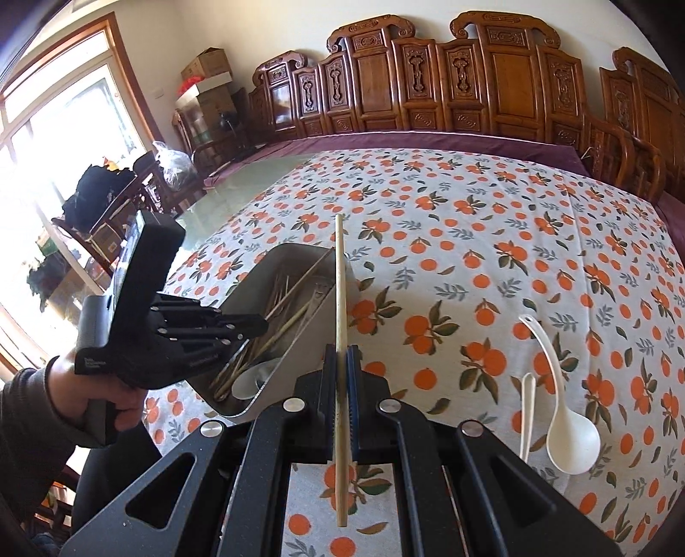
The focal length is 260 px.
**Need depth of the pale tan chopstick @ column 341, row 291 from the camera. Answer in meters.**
About 0.152 meters

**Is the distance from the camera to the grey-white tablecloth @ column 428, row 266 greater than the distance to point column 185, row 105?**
No

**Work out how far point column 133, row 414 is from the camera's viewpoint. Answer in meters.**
About 0.153 meters

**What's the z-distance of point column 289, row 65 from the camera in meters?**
About 1.212 meters

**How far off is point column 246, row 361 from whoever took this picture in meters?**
About 0.283 meters

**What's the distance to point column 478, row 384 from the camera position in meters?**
About 0.202 meters

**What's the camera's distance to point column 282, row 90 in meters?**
About 1.371 meters

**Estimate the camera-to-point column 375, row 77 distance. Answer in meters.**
About 1.033 meters

